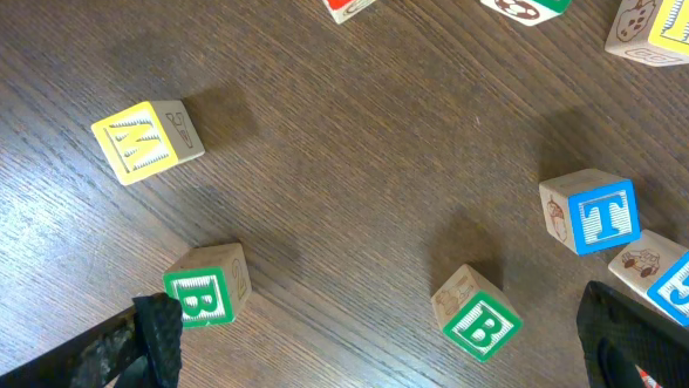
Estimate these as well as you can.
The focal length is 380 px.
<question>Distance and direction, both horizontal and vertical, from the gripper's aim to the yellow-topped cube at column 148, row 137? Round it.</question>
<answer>0.10 meters left, 0.01 meters up</answer>
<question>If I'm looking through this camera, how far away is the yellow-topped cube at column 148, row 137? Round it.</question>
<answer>about 0.17 meters</answer>
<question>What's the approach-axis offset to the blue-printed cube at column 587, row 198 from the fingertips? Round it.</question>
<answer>about 0.08 meters</answer>
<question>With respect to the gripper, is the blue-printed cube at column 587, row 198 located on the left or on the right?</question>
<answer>right</answer>
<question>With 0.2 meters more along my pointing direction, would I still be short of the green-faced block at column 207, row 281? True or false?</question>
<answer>false</answer>
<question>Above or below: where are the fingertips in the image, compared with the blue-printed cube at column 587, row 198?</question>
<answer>below</answer>
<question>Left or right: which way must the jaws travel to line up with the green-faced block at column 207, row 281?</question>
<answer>left</answer>
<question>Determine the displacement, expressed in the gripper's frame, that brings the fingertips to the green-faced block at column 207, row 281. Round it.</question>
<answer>0.08 meters left, 0.05 meters down, 0.07 meters forward</answer>
